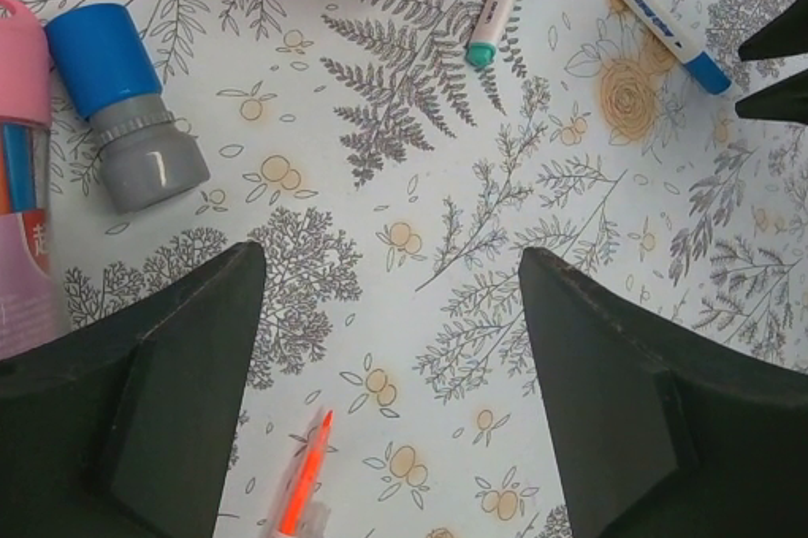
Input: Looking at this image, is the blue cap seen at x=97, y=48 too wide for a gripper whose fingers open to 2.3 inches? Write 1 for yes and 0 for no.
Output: 0
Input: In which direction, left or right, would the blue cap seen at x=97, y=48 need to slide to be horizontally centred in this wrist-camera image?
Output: right
